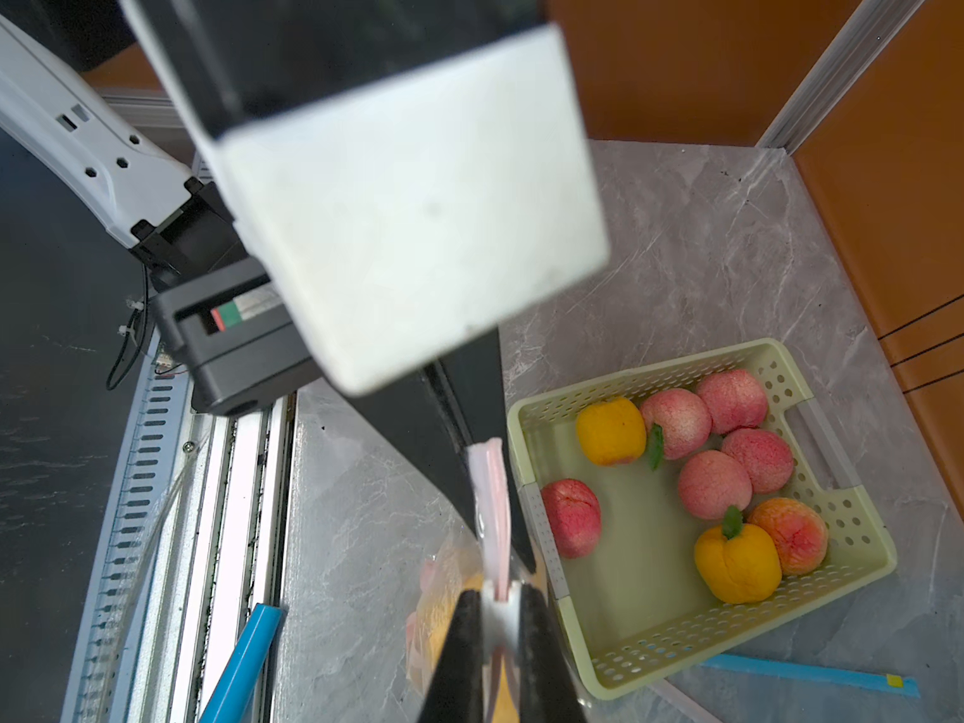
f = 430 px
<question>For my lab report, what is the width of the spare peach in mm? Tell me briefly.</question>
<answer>The spare peach is approximately 62mm in width.</answer>
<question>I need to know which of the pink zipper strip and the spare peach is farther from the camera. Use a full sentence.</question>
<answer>In terms of distance to the camera, between the pink zipper strip and the spare peach the larger belongs to the spare peach.</answer>
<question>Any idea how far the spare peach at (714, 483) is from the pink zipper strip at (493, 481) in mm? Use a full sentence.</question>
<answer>distance from the spare peach to the pink zipper strip is roughly 346mm</answer>
